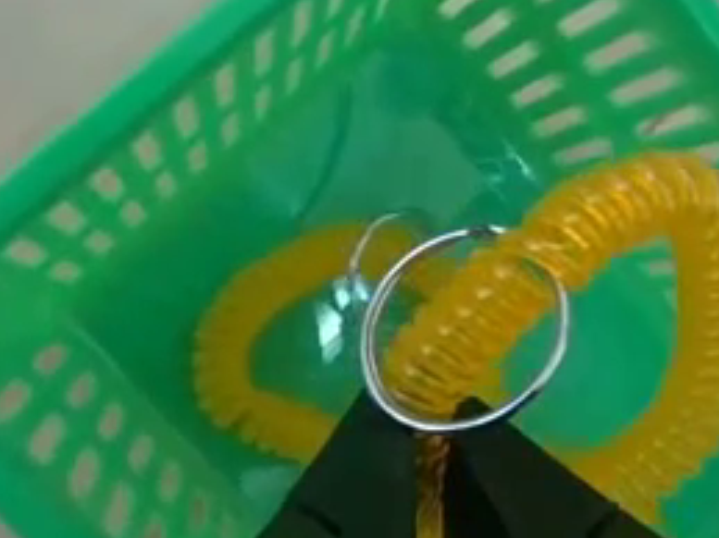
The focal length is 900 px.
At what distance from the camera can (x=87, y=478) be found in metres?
0.120

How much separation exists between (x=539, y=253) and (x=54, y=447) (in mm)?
69

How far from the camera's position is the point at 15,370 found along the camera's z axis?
12.4 centimetres

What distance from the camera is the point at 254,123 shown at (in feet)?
0.506

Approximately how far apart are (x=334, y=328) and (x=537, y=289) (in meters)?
0.073

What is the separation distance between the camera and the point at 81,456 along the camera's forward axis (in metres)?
0.125

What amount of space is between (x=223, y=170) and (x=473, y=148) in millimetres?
49

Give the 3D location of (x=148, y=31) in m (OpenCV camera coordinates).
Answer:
(-0.038, -0.043, 0.162)

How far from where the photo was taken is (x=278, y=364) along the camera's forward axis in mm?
167

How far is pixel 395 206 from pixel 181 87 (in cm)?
6.9

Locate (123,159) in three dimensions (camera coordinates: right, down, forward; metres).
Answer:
(-0.030, -0.014, 0.114)

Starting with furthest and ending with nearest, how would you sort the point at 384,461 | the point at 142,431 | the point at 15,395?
1. the point at 142,431
2. the point at 15,395
3. the point at 384,461

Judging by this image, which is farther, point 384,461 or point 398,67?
point 398,67

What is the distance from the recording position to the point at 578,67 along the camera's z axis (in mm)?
148

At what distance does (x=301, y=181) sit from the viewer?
16.7cm

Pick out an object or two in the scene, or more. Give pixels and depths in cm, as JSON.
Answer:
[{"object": "orange spring keychain", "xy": [637, 311], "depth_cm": 18.2}, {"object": "green basket", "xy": [56, 325], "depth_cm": 14.9}]

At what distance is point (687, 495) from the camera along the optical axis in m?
0.187

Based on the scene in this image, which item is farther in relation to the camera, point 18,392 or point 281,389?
point 281,389
